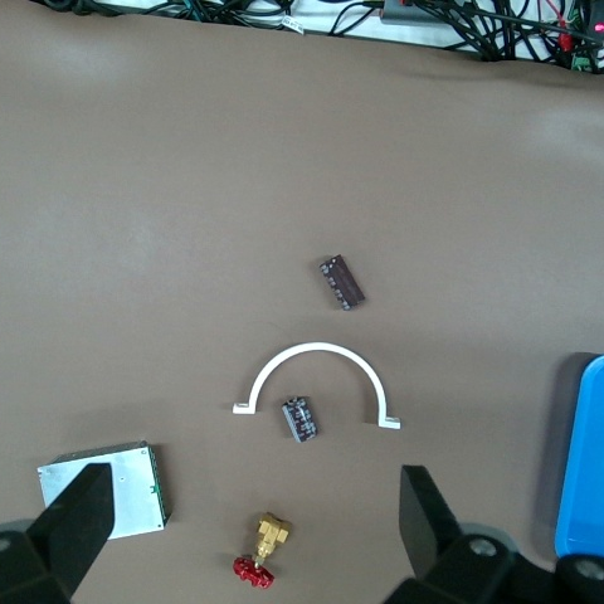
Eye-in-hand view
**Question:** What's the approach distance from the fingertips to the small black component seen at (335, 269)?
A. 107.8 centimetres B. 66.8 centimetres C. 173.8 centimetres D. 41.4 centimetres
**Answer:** D.

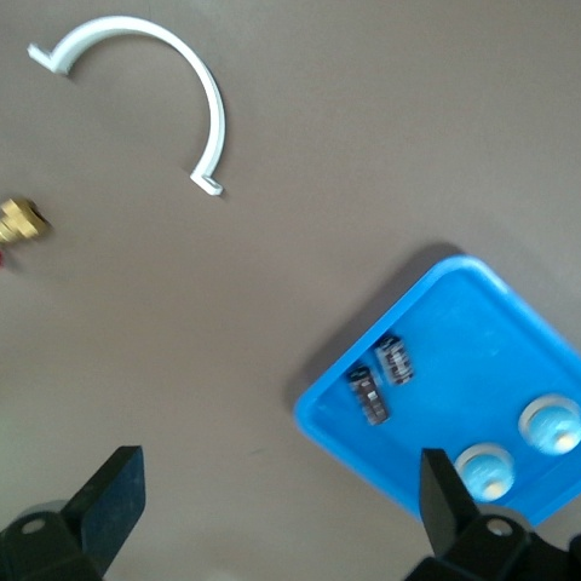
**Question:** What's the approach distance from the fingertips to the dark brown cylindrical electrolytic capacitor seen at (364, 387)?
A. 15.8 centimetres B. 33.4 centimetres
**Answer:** B.

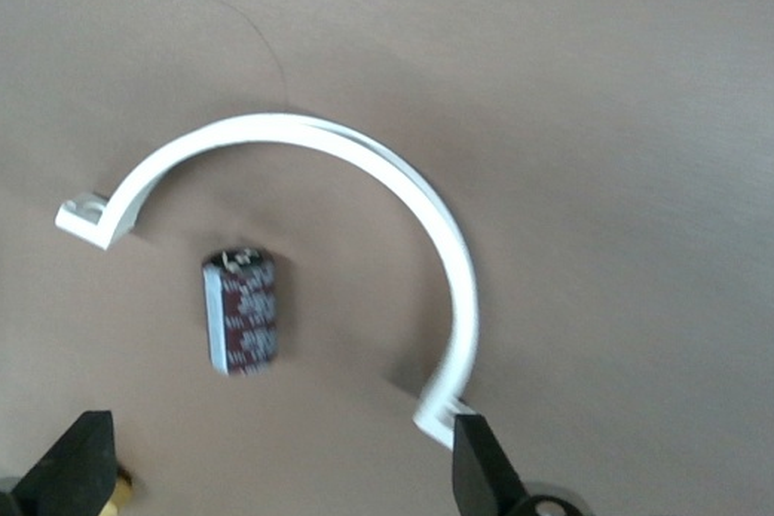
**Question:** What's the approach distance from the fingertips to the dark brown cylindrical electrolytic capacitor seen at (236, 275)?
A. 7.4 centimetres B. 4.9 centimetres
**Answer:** A.

